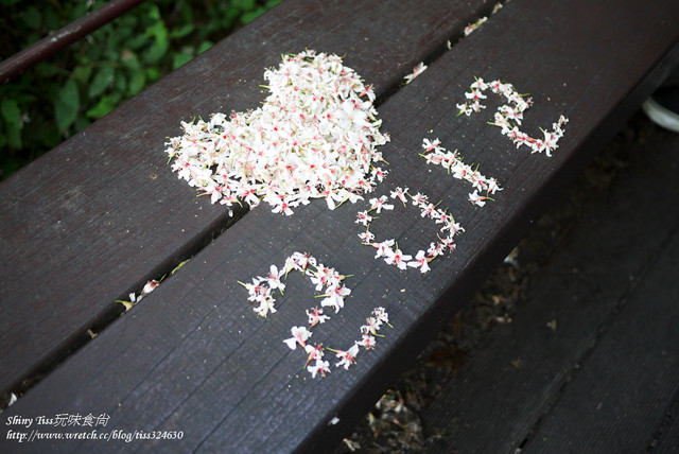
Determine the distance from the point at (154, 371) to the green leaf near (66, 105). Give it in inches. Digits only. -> 28.0
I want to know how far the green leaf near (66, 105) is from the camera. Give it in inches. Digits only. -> 50.8
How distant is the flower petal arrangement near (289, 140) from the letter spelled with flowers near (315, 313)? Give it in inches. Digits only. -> 7.9
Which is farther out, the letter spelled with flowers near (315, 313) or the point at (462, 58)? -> point at (462, 58)
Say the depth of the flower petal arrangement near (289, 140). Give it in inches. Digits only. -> 33.3
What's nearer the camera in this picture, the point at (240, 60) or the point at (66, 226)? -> point at (66, 226)
